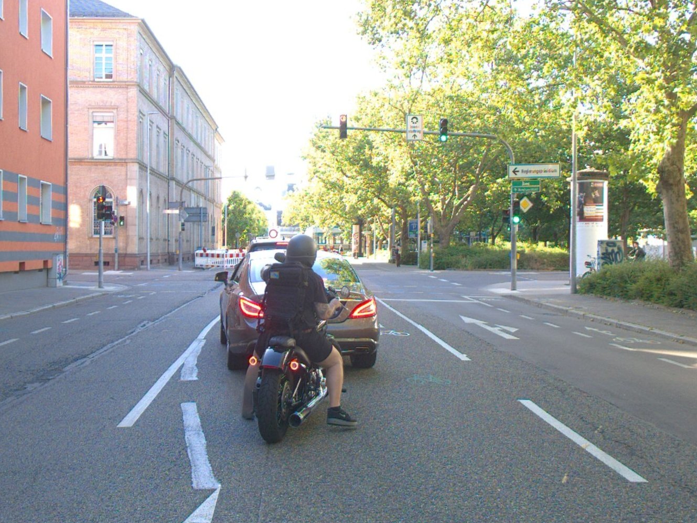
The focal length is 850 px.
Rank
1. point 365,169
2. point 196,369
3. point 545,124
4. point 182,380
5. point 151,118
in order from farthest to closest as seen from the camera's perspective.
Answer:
1. point 365,169
2. point 545,124
3. point 151,118
4. point 196,369
5. point 182,380

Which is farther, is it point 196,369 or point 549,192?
point 549,192

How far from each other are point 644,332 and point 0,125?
17866 millimetres

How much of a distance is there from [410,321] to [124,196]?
33768 mm

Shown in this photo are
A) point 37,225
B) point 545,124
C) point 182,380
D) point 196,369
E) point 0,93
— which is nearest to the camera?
point 182,380

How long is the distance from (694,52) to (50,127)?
20412 mm

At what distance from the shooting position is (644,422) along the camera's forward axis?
25.5 feet

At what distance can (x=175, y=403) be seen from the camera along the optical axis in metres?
8.28

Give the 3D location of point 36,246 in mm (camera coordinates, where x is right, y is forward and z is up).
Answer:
(-10176, 27214, 465)

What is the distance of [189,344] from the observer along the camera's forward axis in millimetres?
13169

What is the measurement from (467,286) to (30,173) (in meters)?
16.5

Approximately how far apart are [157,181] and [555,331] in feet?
139

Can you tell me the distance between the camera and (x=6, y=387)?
30.5ft

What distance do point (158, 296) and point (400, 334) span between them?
12898 mm

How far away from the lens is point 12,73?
24.8m

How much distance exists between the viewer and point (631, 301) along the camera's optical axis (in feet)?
73.6

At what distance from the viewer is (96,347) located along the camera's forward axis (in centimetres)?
1301

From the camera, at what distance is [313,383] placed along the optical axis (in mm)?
6879

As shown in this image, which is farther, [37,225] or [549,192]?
[549,192]

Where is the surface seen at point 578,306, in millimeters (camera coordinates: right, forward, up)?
(5884, 22028, -1088)

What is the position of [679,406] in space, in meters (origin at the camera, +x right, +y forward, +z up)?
(3.28, 8.58, -1.37)

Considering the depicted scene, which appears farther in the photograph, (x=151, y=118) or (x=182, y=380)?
(x=151, y=118)

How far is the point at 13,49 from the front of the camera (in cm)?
2473
